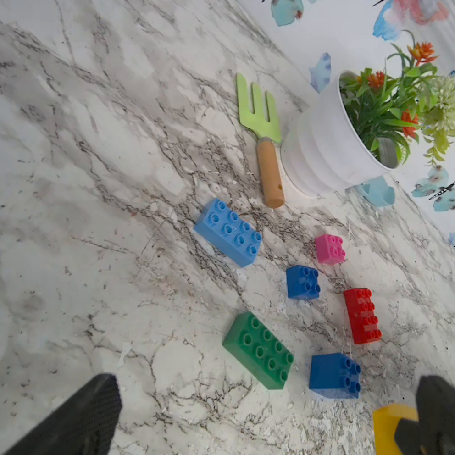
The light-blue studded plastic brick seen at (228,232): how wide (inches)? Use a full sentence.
The light-blue studded plastic brick seen at (228,232) is roughly 1.4 in across.

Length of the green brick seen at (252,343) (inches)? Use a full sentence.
At full length, the green brick seen at (252,343) measures close to 2.6 in.

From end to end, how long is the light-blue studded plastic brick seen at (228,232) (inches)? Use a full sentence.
Measured along its longest side, the light-blue studded plastic brick seen at (228,232) is about 2.6 in.

